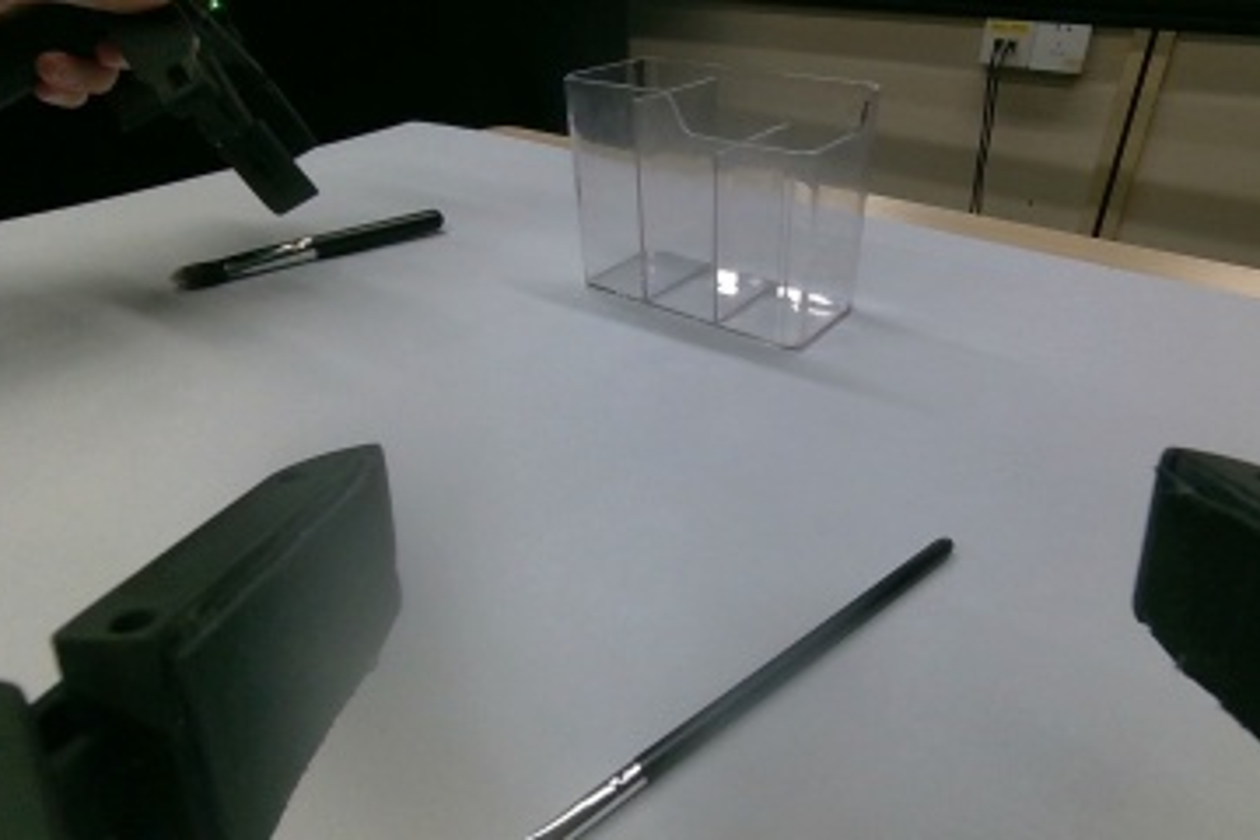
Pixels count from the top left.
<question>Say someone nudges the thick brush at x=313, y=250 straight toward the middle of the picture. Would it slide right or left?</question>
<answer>right</answer>
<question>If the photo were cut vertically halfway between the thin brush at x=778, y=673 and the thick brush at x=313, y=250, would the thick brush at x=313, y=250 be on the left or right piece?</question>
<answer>left</answer>
